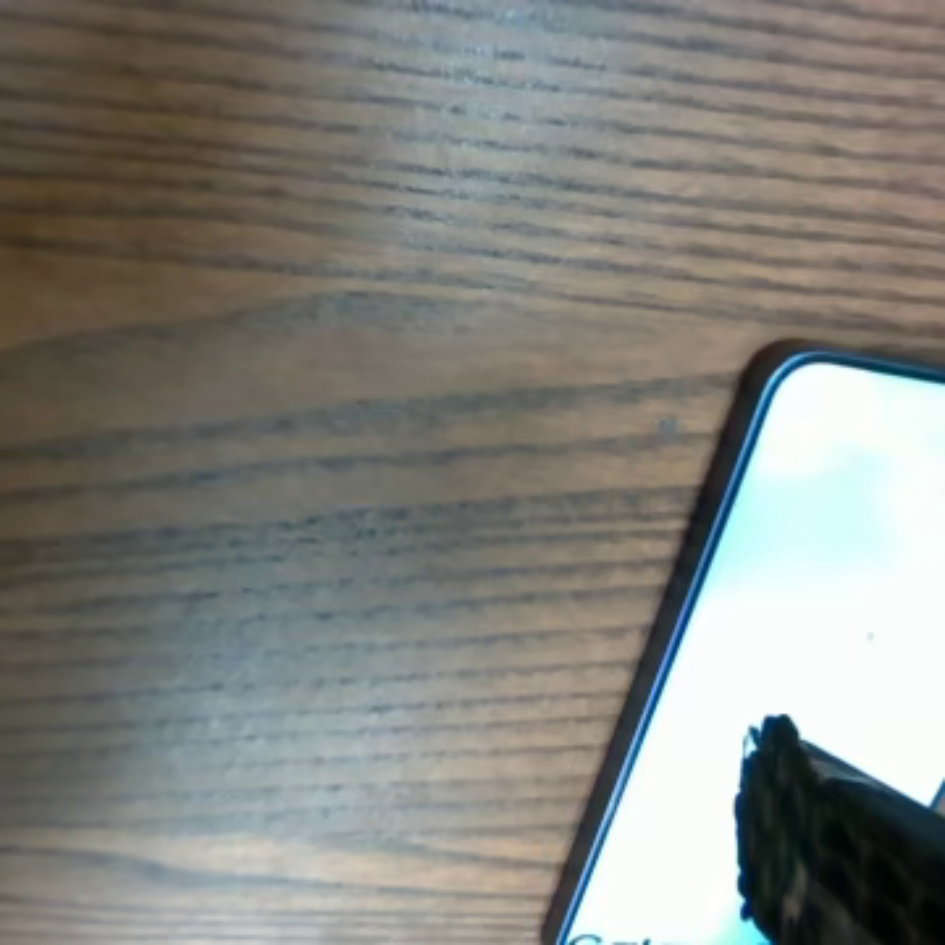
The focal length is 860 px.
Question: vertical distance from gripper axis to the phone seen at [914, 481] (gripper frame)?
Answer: Up by 2mm

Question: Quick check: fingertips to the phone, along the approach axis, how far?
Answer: 69mm

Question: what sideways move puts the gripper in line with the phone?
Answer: Right by 103mm

